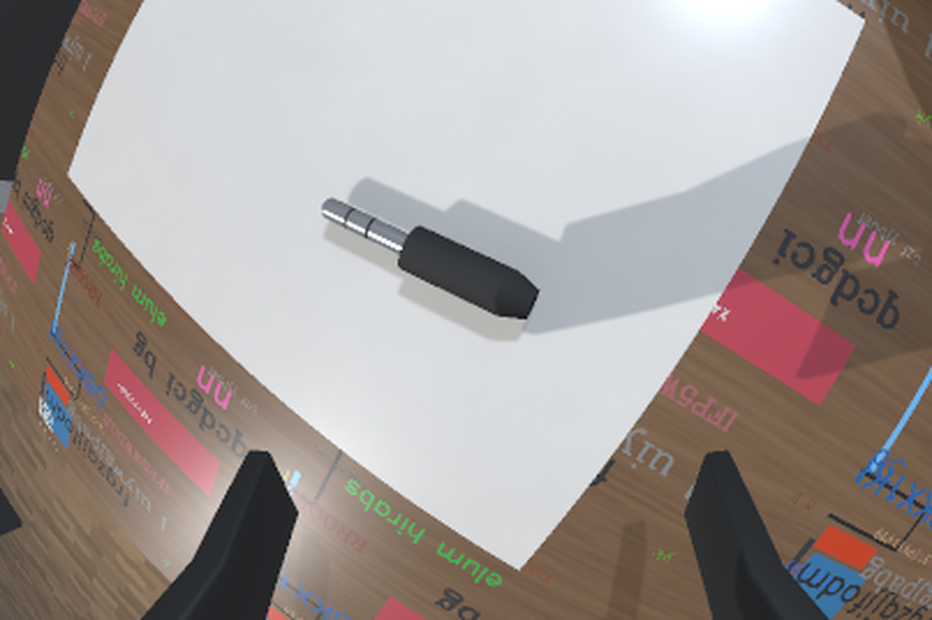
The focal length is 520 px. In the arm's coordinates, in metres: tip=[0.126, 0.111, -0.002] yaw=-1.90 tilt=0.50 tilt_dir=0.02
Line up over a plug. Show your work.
Plug: at (445, 262)
Going straight down, the gripper lands at: (523, 428)
Error right in the image ~ -0.017 m
Error up in the image ~ 0.047 m
Image right, in the arm's axes = (cos(yaw), sin(yaw)) = (cos(-1.90), sin(-1.90)) = (-0.323, -0.946)
Image up, in the arm's axes = (-sin(yaw), cos(yaw)) = (0.946, -0.323)
Move = error right * image right + error up * image up = -0.017 * (-0.323, -0.946) + 0.047 * (0.946, -0.323) = (0.050, 0.001) m
Target = tip + move = (0.126, 0.111) + (0.050, 0.001) = (0.176, 0.112) m
Length of the move = sqrt(0.050**2 + 0.001**2) = 0.050 m
Lined up to begin with (within 0.02 m)? 0.050 >= 0.02, so no
